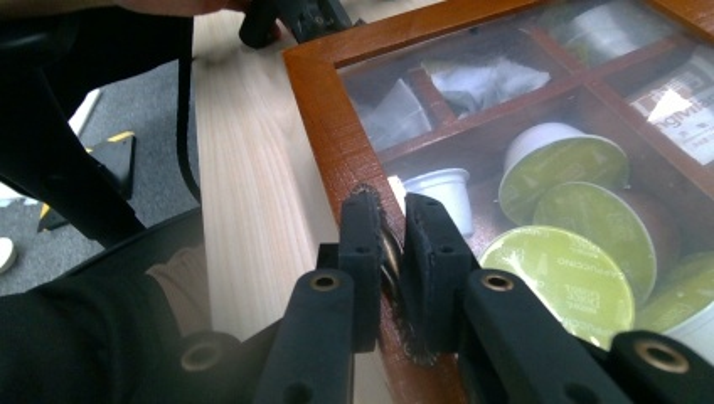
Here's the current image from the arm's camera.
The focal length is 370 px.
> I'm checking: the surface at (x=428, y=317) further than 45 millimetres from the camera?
yes
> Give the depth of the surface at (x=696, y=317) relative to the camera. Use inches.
Estimated at 4.3 inches.
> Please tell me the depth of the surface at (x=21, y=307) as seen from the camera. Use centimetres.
The surface at (x=21, y=307) sits about 28.4 centimetres away.
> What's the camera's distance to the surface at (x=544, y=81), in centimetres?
I'd estimate 17.9 centimetres.
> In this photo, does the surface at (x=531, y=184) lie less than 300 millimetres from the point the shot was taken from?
yes
